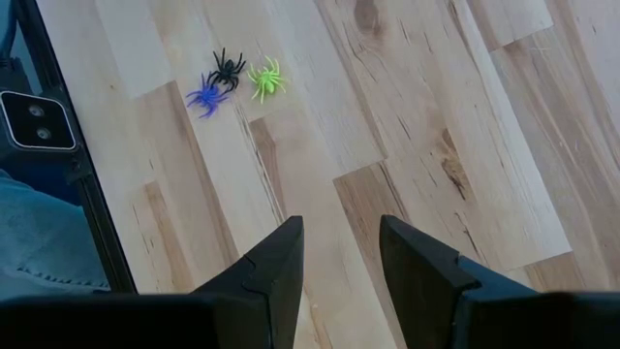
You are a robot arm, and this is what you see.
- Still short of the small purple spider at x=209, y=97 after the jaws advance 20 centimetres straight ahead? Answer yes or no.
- No.
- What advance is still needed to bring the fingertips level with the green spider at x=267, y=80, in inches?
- 6.0 inches ahead.
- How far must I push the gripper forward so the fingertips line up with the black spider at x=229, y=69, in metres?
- I'd say 0.161 metres.
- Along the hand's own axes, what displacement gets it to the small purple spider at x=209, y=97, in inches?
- Go 3.7 inches left, 1.0 inches up and 6.2 inches forward.
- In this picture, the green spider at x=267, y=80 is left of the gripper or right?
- For the green spider at x=267, y=80, it's left.
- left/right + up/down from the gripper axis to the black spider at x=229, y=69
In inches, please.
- To center the black spider at x=229, y=69 on the tool axis, the gripper moves 3.1 inches left and 1.8 inches up.
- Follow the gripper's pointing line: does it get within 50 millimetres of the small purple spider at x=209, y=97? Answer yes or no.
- No.
